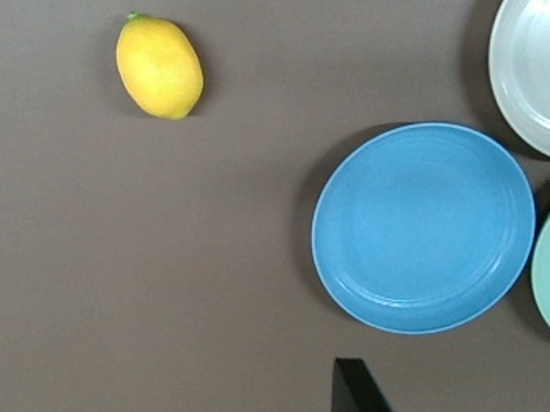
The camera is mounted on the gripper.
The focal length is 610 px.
The blue plate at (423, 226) within 30 cm of the fingers' ends?
Options: Yes | No
No
